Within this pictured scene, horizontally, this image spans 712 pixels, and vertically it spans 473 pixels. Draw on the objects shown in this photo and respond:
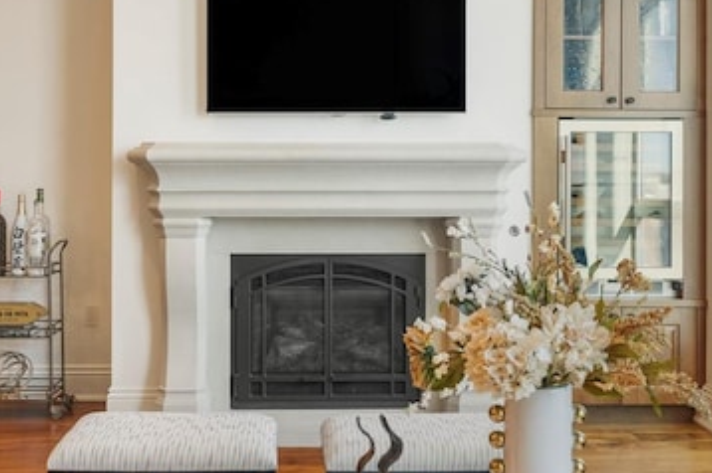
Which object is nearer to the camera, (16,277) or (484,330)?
(484,330)

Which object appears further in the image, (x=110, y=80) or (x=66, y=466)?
(x=110, y=80)

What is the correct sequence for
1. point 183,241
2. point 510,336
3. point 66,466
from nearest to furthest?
point 510,336
point 66,466
point 183,241

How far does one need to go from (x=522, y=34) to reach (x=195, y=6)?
151cm

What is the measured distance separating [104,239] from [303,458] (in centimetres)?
174

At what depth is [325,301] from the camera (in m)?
4.78

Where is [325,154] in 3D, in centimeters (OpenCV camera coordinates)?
(-13, -36, 452)

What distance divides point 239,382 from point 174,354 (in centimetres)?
34

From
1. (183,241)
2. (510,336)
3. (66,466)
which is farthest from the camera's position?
(183,241)

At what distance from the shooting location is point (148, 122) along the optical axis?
4.74 metres

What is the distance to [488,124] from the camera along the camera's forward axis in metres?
4.84

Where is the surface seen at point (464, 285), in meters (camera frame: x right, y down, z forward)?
(0.18, 0.08, 1.76)

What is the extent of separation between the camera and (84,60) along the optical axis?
5342 mm

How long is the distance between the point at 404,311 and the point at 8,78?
2.37 meters

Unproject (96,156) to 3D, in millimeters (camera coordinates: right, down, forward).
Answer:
(-1345, -417, 5367)

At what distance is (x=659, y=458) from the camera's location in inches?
169

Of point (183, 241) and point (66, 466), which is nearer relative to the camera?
point (66, 466)

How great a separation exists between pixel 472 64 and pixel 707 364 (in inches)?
69.4

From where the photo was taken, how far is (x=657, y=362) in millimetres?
1773

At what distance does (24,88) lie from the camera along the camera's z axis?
17.5 ft

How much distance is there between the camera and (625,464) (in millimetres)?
4196

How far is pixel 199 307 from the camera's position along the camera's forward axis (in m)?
4.66

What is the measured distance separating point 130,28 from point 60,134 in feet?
2.95
